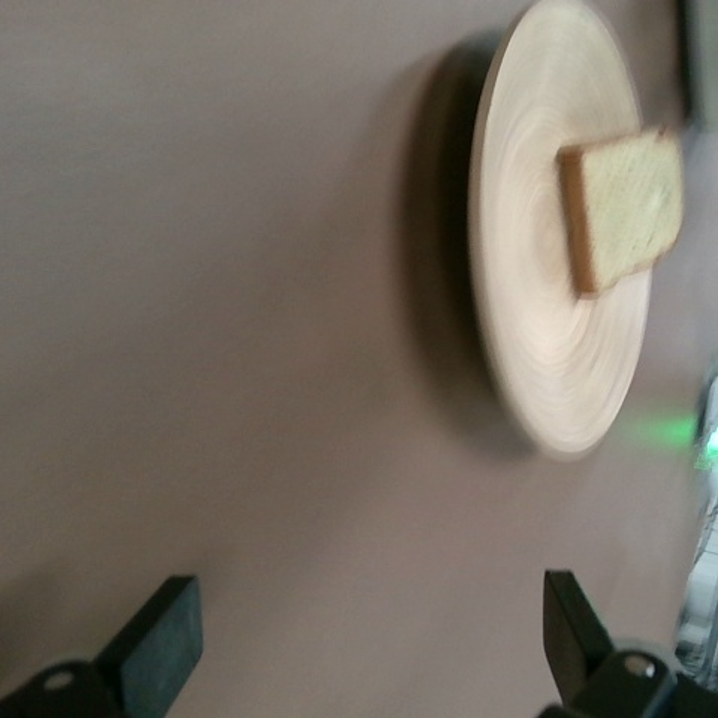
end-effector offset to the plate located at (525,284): 8.2cm right, 9.5cm up, 21.0cm forward
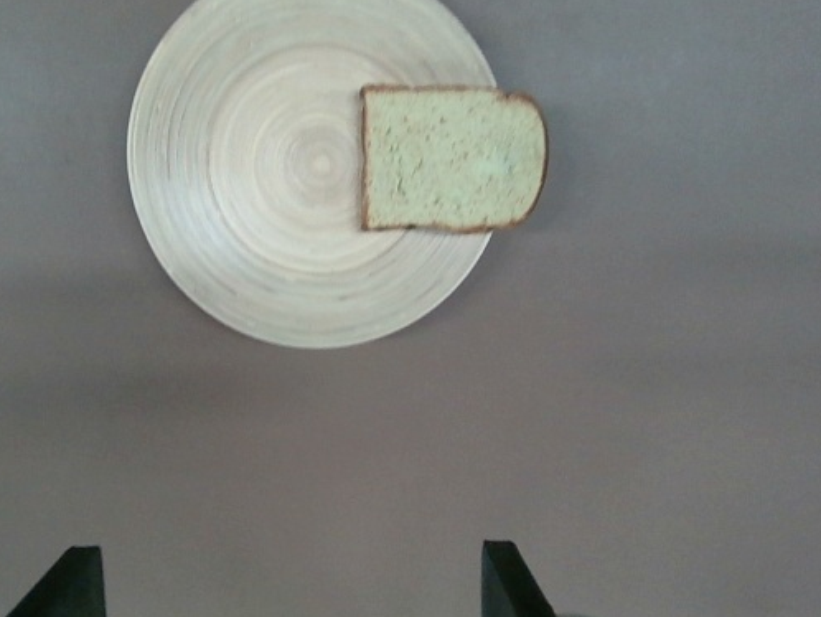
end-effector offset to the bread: 9.8cm right, 15.2cm up, 34.2cm forward
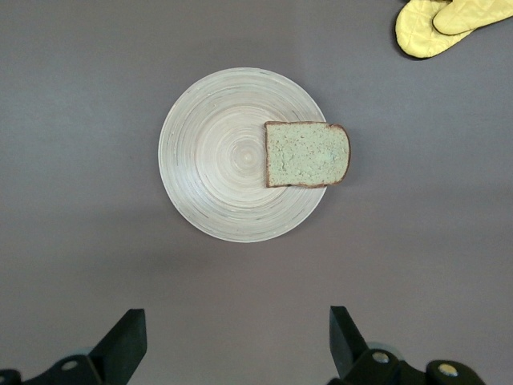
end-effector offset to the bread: 9.0cm right, 10.1cm up, 36.9cm forward
